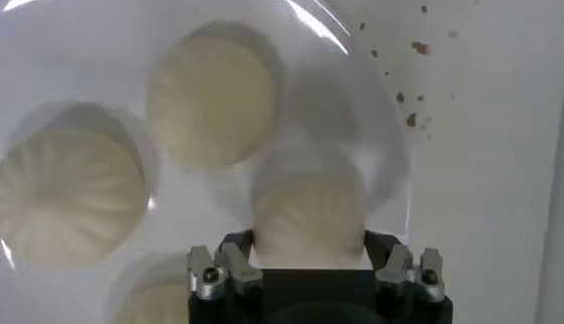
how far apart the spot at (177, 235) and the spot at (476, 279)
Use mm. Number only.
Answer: 259
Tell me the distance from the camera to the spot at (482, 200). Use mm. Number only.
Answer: 277
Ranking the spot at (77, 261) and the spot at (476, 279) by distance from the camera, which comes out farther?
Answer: spot at (476, 279)
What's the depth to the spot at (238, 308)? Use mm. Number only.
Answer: 139
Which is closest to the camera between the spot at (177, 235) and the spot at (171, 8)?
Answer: spot at (171, 8)
